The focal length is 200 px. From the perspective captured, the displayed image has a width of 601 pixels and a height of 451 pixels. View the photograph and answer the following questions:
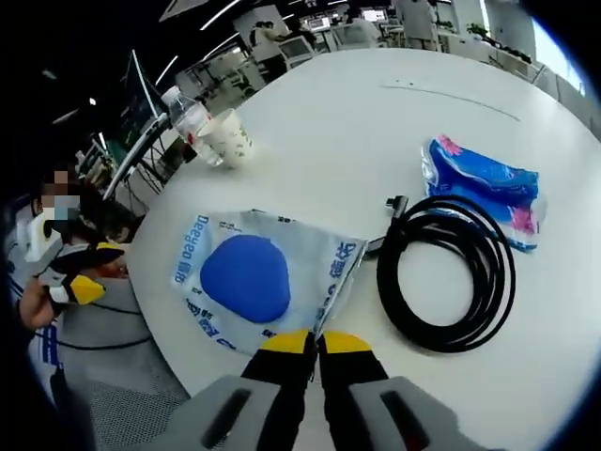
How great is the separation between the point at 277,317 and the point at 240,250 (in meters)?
0.074

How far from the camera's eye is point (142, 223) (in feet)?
1.248

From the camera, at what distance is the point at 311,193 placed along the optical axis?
0.206 metres

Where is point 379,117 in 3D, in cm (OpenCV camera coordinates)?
(10.1, -17.1, 23.8)

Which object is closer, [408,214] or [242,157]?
[408,214]

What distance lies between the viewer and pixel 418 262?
135 millimetres

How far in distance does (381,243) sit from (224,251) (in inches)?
5.81

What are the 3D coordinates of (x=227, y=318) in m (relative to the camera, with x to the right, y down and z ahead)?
(-0.075, 0.076, 0.159)

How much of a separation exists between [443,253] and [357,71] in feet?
1.668

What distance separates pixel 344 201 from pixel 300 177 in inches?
2.71

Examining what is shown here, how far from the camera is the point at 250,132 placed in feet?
1.155

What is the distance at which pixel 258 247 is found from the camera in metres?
0.177

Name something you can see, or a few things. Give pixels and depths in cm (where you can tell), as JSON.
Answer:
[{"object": "coiled black cable", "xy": [446, 277]}, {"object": "blue tissue packet", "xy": [483, 188]}, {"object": "flat wipes pack", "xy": [258, 273], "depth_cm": 16.4}]

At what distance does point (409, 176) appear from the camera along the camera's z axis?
17.5 centimetres

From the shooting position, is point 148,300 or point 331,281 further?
point 148,300

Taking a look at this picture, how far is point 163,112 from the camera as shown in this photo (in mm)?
332

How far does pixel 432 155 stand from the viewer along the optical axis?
14.1 cm

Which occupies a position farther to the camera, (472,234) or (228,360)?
(228,360)
